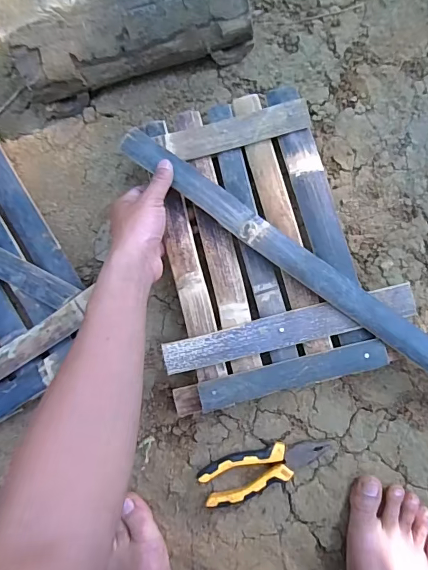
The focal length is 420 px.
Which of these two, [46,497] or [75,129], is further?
[75,129]

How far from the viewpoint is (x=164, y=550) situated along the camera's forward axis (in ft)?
1.64

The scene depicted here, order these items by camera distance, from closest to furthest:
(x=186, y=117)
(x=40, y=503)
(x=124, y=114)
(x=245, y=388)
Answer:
(x=40, y=503) → (x=245, y=388) → (x=186, y=117) → (x=124, y=114)

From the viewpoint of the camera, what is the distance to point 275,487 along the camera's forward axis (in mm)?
487

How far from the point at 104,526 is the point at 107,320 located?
6.30 inches

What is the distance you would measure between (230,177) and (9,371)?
1.189 feet

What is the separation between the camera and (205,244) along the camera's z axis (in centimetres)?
49.4

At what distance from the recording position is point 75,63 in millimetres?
508

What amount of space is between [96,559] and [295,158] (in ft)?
1.42

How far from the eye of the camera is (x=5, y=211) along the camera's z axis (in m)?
0.55

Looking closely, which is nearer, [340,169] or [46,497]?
[46,497]

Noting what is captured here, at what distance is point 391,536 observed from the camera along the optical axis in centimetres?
45.0

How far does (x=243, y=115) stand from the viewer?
502 millimetres

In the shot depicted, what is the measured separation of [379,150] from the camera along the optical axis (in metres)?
0.51

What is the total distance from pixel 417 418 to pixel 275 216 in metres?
0.29

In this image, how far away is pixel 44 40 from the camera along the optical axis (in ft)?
1.59

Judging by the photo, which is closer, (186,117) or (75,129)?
(186,117)

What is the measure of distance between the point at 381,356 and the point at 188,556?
1.087ft

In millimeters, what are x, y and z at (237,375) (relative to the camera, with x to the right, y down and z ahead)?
(27, 100, 461)

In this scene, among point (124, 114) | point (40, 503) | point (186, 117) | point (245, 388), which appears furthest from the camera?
point (124, 114)

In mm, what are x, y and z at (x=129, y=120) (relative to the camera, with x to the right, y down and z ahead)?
(-112, -222, 570)

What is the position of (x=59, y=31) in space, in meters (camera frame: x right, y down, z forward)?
(-0.173, -0.285, 0.480)

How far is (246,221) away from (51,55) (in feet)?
0.98
